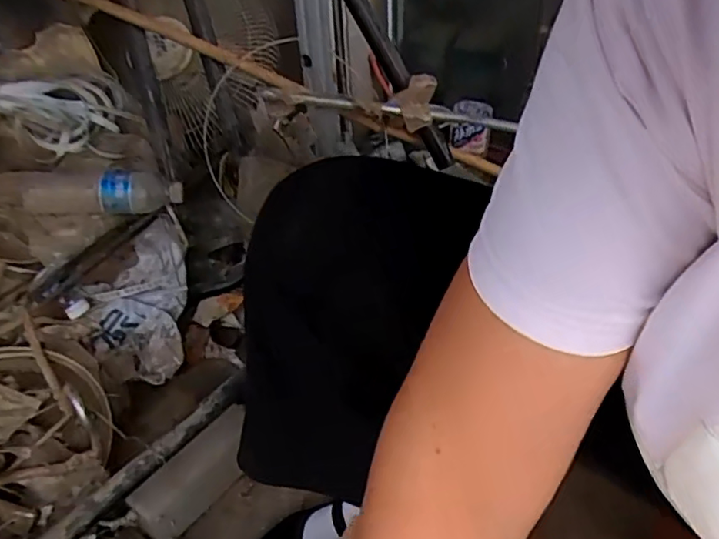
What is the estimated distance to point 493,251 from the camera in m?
0.252

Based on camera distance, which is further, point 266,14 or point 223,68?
point 266,14

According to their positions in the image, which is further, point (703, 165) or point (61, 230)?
point (61, 230)

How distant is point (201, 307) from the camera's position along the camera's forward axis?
990 mm

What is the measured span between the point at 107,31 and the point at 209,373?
2.230 feet

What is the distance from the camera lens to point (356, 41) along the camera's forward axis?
1150 mm

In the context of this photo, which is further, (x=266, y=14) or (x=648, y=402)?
(x=266, y=14)

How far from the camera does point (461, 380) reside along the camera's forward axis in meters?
0.282

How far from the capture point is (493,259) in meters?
0.251

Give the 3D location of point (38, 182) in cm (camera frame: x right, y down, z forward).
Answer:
(-48.4, -13.2, 90.8)

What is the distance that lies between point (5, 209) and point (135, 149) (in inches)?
8.68

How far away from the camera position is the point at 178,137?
1076 mm

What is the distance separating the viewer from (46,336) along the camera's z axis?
32.67 inches

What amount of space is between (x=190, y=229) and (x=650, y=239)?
0.869 m

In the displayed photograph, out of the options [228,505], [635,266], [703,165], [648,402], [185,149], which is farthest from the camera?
[185,149]

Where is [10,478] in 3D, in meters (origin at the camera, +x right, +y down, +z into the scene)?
(-0.380, 0.227, 0.654)

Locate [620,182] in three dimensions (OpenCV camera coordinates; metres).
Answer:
(0.088, -0.030, 0.203)

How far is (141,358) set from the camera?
0.879 metres

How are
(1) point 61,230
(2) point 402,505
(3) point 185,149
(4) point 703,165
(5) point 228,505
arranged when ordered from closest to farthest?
1. (4) point 703,165
2. (2) point 402,505
3. (5) point 228,505
4. (1) point 61,230
5. (3) point 185,149

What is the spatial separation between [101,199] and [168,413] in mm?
324

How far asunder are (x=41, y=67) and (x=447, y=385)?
99.7cm

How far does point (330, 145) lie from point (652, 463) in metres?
1.160

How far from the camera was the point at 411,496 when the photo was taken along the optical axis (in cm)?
28.0
